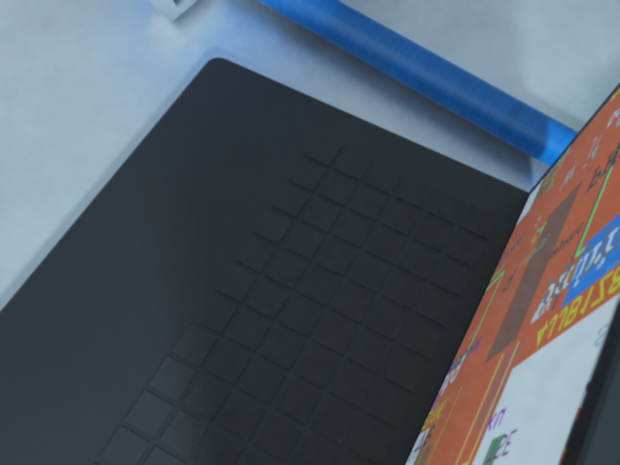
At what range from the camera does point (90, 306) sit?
356 millimetres

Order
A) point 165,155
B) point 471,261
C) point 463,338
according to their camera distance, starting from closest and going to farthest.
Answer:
point 463,338 → point 471,261 → point 165,155

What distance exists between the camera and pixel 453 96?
42.0 centimetres

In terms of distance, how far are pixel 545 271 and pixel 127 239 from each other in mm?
217

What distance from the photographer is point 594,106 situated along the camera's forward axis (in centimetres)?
44.4

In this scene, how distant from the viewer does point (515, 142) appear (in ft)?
1.352

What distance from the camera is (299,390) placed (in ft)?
1.105

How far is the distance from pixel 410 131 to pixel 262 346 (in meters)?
0.165

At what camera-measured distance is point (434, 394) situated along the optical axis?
33.9 cm

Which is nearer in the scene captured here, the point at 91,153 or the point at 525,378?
the point at 525,378

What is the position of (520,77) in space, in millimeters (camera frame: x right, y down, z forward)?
(133, -98, 454)

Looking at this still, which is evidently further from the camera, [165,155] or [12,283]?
[165,155]

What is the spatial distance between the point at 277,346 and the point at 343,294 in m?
0.043

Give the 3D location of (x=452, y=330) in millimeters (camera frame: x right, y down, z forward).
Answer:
(71, 49, 355)

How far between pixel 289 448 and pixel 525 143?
21.6cm

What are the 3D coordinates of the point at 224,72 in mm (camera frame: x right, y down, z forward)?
(-52, -97, 433)

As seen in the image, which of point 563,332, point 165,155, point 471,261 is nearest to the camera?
point 563,332

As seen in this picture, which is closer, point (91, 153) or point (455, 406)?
point (455, 406)

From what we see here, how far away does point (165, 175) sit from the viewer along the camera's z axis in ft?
1.297

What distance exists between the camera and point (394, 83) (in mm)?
449

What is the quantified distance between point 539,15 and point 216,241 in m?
0.274

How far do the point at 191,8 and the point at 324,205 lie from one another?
0.182 m

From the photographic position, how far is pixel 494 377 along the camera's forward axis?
0.242 m
